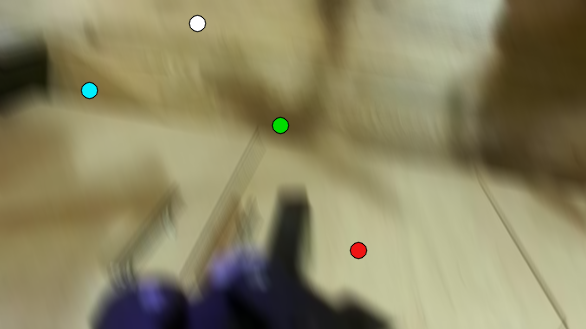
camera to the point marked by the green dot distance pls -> Around 80.7 centimetres.
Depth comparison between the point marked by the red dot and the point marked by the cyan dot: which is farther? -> The point marked by the cyan dot.
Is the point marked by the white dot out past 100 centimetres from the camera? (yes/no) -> No.
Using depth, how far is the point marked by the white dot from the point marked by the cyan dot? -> Around 17.1 centimetres.
